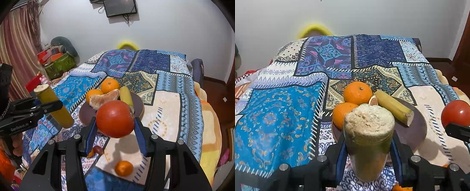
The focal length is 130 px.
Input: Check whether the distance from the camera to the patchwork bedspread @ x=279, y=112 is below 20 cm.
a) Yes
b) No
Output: b
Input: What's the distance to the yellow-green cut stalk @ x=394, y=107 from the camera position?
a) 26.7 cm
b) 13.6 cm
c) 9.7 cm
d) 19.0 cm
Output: a
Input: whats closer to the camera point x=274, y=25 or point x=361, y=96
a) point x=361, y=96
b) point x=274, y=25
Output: a
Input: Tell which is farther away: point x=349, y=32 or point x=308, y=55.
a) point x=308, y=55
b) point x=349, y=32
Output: b
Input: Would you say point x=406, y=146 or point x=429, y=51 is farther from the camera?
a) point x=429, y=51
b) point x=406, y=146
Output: a
